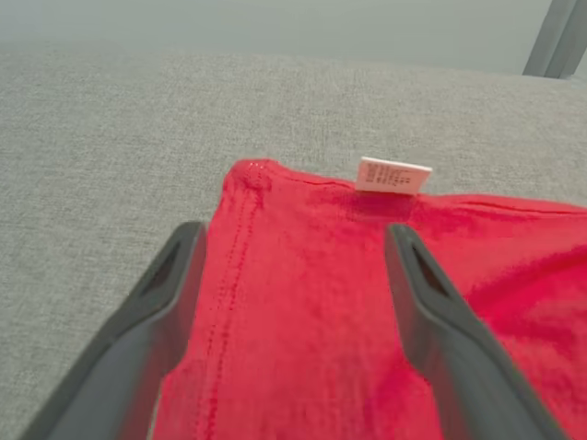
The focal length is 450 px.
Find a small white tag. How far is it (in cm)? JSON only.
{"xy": [393, 175], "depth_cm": 18.6}
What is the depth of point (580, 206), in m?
0.200
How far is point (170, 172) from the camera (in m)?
0.216
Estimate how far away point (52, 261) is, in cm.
17.5
